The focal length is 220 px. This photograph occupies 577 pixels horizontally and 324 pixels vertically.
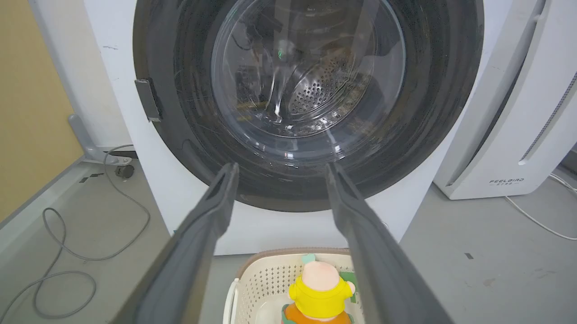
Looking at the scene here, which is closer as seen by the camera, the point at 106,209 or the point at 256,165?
the point at 256,165

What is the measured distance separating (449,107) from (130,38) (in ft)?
1.560

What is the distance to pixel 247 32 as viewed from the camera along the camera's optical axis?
0.325 metres

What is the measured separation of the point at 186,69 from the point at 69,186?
0.924m

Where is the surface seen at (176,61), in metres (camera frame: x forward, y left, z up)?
(0.300, 0.149, 0.131)

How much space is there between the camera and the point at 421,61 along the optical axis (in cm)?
31.4

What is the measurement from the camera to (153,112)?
1.037ft

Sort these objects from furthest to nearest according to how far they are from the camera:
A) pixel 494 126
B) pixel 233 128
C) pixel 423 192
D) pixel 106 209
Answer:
pixel 106 209 > pixel 494 126 > pixel 423 192 > pixel 233 128

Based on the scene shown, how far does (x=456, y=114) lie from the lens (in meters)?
0.340

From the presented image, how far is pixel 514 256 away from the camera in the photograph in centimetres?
61.0

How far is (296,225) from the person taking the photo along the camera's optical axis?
52.9 centimetres

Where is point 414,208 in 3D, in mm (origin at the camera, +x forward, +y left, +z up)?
(530, -315, -127)

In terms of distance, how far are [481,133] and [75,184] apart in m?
1.484

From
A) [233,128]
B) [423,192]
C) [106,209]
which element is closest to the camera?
[233,128]

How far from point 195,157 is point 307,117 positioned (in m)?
0.213

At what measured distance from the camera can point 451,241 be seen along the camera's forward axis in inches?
25.92

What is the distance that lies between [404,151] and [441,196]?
60.8cm

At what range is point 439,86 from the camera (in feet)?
1.061

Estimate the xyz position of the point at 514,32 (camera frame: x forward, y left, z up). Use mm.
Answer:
(521, -587, 319)

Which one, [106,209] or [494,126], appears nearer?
[494,126]

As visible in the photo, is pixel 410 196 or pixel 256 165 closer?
pixel 256 165

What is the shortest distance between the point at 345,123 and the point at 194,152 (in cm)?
27.7

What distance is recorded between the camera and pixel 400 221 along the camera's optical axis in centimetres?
55.6
